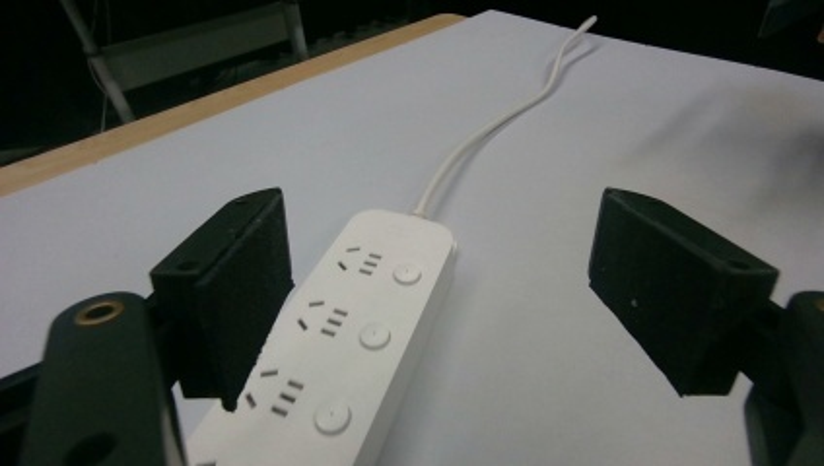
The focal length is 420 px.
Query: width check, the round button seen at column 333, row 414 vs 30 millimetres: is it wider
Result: no
